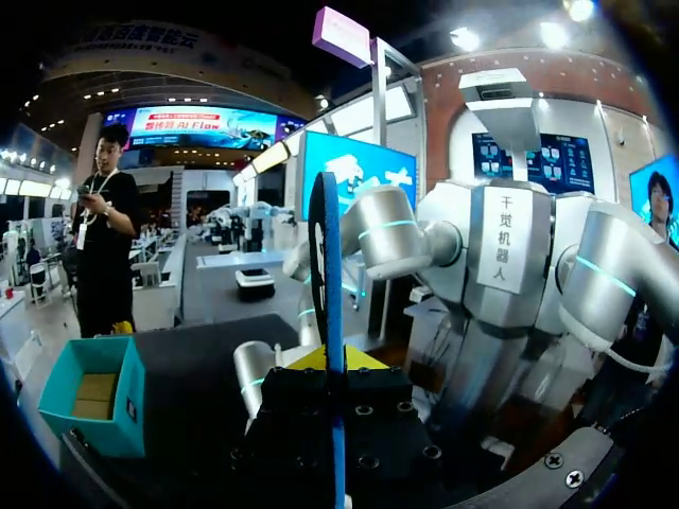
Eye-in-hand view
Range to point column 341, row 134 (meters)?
3.56
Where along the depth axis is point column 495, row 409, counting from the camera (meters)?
0.54
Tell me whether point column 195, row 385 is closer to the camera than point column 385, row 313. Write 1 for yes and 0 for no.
1
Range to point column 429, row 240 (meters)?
0.45
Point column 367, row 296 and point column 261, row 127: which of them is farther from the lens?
point column 261, row 127
